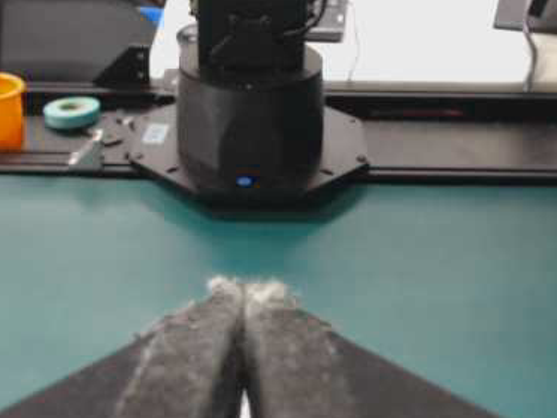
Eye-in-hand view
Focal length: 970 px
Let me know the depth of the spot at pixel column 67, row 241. The camera is 650 mm from the spot at pixel column 67, row 241.
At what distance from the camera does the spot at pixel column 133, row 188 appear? The camera is 718 mm from the spot at pixel column 133, row 188.
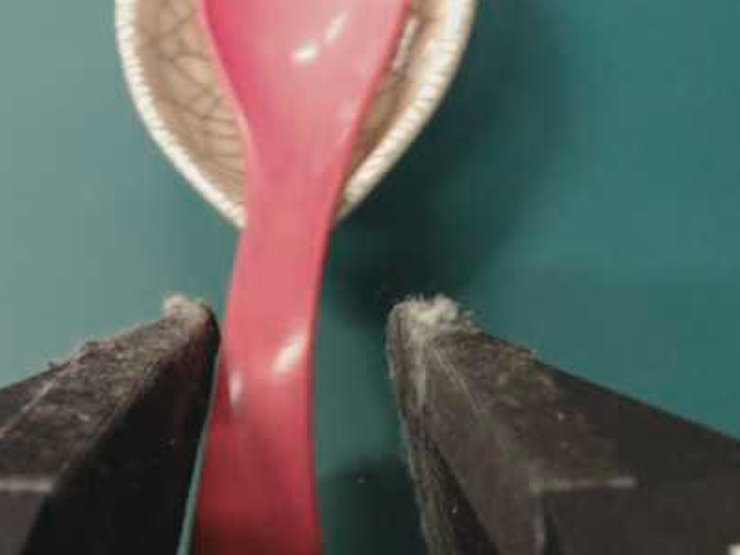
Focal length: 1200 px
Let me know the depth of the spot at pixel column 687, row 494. The camera is 86 mm from the spot at pixel column 687, row 494.
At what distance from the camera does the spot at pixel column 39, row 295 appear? The camera is 212 mm from the spot at pixel column 39, row 295.
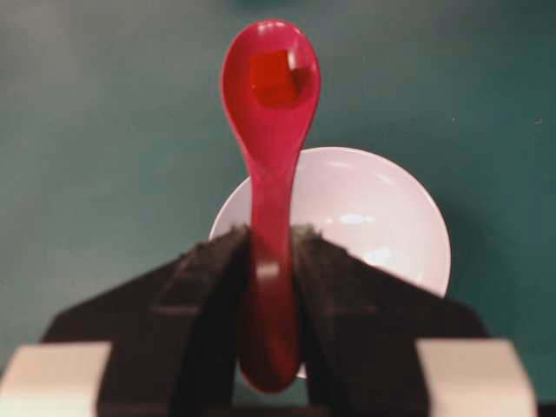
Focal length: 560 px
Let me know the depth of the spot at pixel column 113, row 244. The camera is 461 mm from the spot at pixel column 113, row 244.
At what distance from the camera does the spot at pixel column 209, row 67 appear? The camera is 521 mm from the spot at pixel column 209, row 67.
